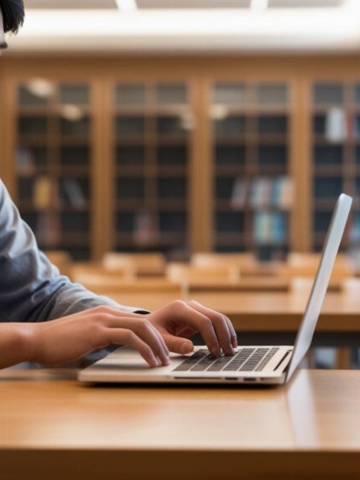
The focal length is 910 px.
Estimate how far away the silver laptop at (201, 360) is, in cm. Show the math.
Opposite edges: (80, 381), (352, 197)
Physical size ≈ 39.9 cm
Apparent size = sqrt((352 - 80)^2 + (381 - 197)^2) = 328 px
Depth = focal length * physical size / apparent size = 910 * 39.9 / 328 = 110.7 cm
